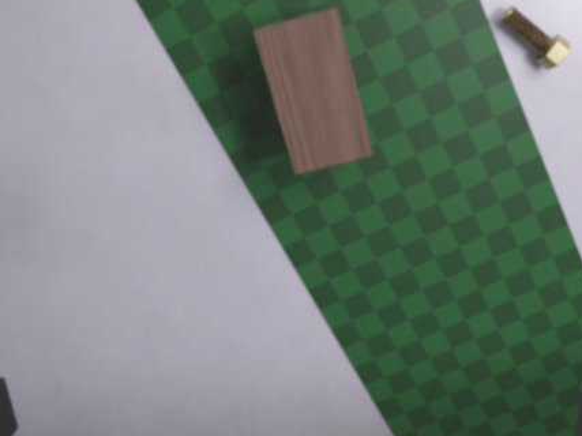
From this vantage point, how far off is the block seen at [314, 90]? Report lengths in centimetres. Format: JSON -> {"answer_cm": 34.6}
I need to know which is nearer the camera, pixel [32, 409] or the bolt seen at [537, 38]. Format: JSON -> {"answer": "bolt seen at [537, 38]"}
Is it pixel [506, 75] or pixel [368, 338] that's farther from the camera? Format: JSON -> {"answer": "pixel [368, 338]"}
